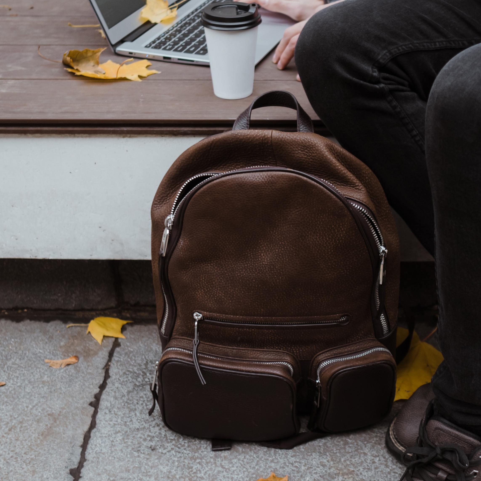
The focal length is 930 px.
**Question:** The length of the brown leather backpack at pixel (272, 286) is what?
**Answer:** Roughly 15.0 inches.

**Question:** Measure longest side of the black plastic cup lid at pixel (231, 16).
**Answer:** Roughly 2.7 inches.

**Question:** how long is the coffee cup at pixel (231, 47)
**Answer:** Roughly 4.5 inches.

